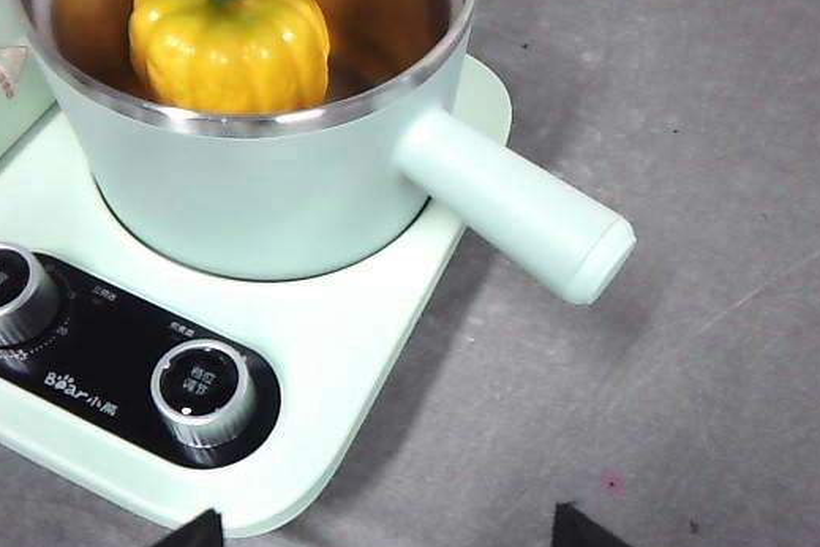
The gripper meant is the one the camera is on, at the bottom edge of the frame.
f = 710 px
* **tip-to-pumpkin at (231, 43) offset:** 0.060 m left, 0.086 m up and 0.197 m forward.
